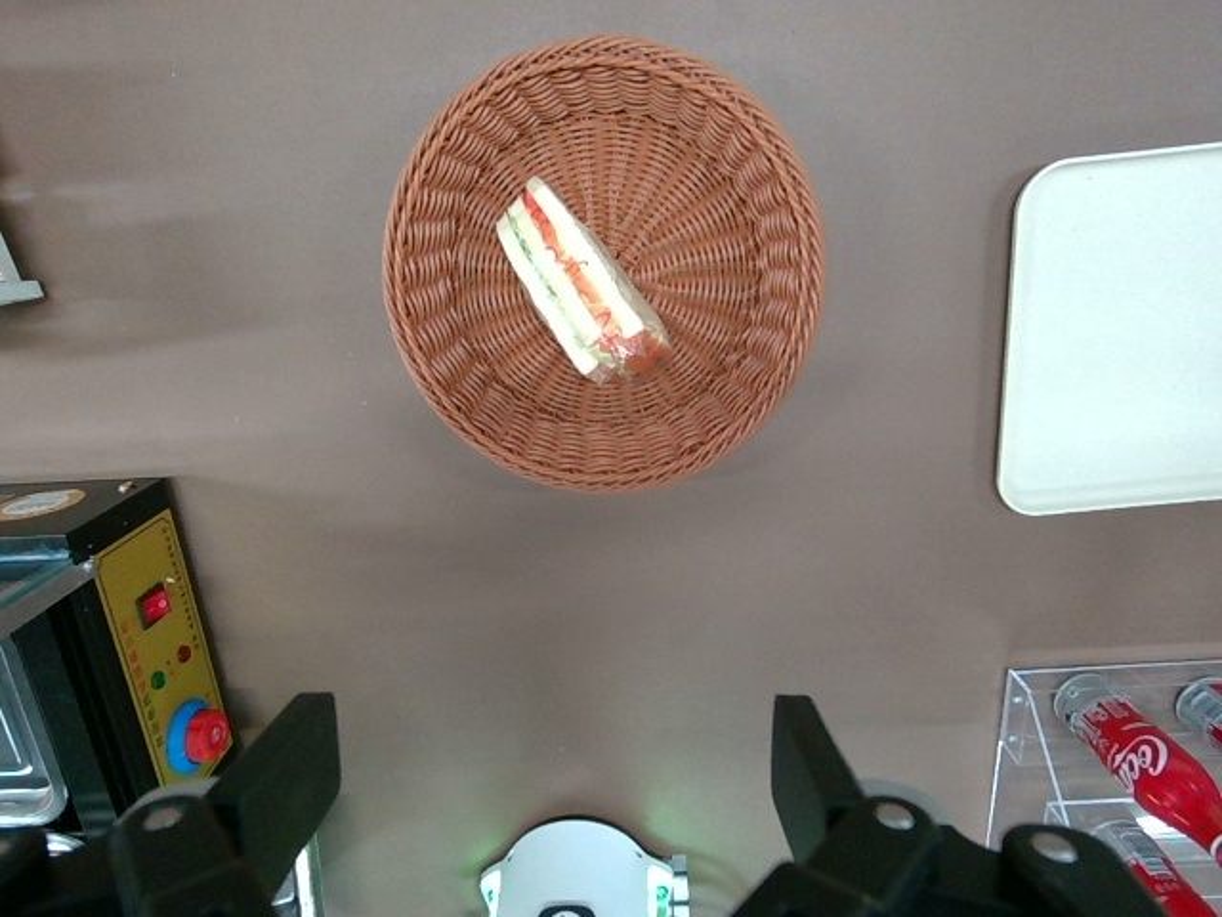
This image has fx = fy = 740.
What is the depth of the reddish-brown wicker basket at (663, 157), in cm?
47.2
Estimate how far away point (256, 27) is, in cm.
49.3
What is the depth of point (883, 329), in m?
0.551
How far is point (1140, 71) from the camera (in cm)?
49.4
